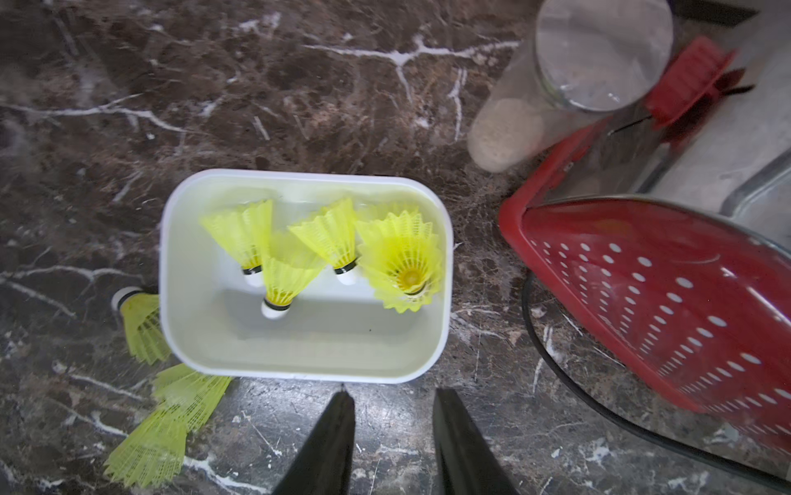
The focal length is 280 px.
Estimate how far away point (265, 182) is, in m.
0.230
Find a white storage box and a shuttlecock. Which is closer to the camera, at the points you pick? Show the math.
White storage box: at (342, 339), depth ≈ 29.7 cm
Shuttlecock: at (325, 232), depth ≈ 24.5 cm
Compare the depths: 24.5 < 29.7
Answer: shuttlecock
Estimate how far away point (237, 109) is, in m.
0.294
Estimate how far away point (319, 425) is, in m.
0.076
